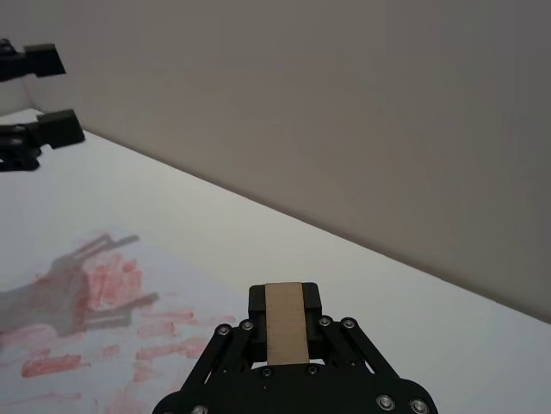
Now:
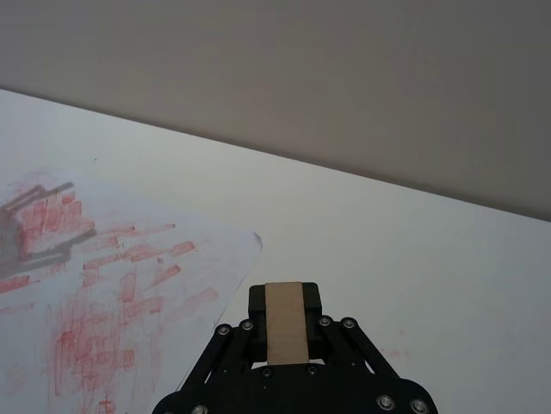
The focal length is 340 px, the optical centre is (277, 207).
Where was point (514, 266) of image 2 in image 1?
out of view
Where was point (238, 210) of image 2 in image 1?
hidden
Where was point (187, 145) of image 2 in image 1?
[252, 224]
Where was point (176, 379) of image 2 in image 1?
out of view
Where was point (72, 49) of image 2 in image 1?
[157, 114]
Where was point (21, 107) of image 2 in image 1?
[97, 158]
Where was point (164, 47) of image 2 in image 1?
[249, 128]
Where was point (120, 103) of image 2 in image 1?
[190, 168]
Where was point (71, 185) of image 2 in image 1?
[134, 252]
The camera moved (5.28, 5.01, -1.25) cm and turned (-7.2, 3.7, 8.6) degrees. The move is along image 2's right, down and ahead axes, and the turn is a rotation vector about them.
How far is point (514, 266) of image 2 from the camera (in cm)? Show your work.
Same point in image 1: out of view, so can't triangulate
Depth ≈ 29.4 cm
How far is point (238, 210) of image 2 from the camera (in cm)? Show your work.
Same point in image 1: hidden, so can't triangulate
Depth ≈ 33.5 cm
